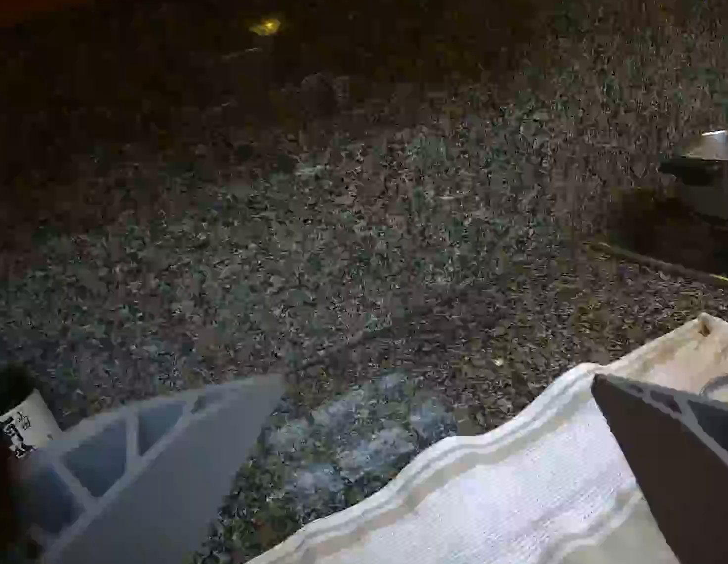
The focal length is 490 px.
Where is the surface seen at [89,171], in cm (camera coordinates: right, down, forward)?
(-27.6, -10.7, 47.7)

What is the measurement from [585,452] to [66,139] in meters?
0.550

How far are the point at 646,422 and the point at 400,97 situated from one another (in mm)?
553

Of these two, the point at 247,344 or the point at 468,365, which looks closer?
the point at 468,365

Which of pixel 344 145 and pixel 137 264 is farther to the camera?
pixel 344 145

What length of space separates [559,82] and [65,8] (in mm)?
622

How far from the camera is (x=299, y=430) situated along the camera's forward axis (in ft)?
1.664

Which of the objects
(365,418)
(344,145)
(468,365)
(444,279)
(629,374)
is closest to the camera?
(629,374)

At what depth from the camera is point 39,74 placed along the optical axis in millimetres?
436

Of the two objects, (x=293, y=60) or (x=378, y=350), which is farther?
(x=378, y=350)

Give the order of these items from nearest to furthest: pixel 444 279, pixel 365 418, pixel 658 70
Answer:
pixel 365 418, pixel 444 279, pixel 658 70

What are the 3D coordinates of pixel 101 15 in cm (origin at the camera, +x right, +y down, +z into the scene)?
(-26.1, -25.5, 44.2)

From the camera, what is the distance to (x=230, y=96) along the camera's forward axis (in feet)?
1.661

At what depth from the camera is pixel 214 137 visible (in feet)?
1.682

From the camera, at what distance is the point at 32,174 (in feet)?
1.504

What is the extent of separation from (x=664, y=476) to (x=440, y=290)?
0.596 m

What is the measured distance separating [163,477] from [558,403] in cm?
39.7

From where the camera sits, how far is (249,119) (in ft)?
1.706

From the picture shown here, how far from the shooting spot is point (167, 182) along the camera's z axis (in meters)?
0.508

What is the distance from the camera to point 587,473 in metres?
0.345

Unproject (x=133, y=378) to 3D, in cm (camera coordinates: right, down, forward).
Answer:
(-25.6, 10.8, 54.7)

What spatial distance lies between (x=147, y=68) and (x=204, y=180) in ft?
0.411

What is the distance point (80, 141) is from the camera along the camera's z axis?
467 millimetres
